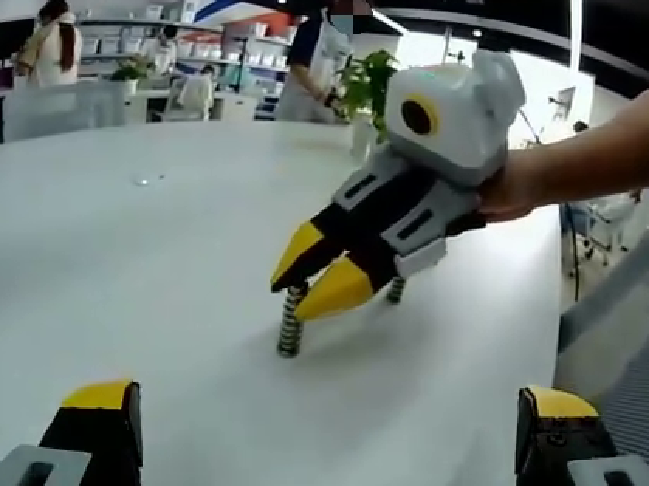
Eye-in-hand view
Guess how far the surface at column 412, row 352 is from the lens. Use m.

Approx. 0.24 meters.

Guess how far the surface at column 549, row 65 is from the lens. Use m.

Approx. 3.63 meters.

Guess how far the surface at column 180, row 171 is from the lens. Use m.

Approx. 0.54 meters.

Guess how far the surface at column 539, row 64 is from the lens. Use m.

Approx. 3.72 meters.

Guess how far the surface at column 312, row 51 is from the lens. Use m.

Approx. 1.42 meters.

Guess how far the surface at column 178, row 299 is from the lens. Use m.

Approx. 0.24 meters.

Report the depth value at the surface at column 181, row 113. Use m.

Approx. 2.52 meters.

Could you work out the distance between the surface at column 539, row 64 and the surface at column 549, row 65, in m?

Approx. 0.16 meters.

